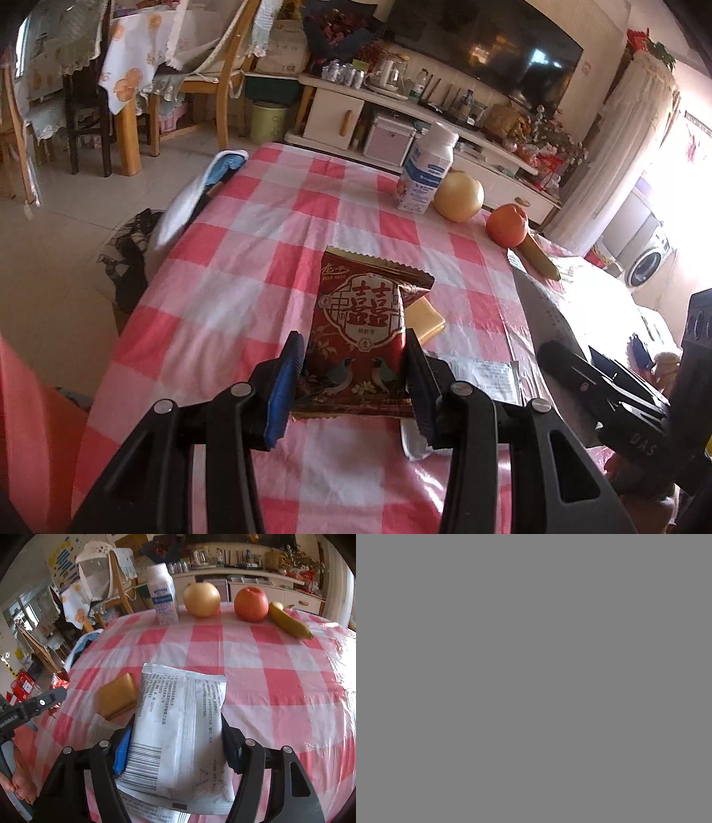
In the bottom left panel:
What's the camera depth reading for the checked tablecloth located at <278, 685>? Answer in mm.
138

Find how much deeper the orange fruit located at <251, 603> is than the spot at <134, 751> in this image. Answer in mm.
118

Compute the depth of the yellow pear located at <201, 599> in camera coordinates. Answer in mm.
232

